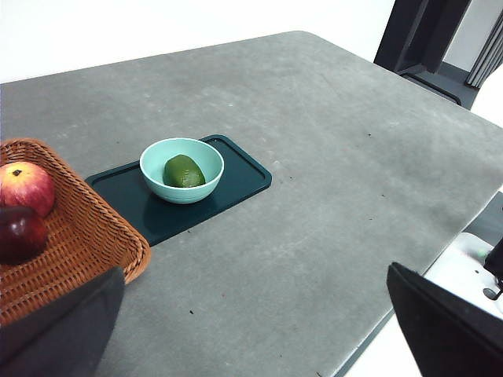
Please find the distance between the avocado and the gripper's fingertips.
16.9 inches

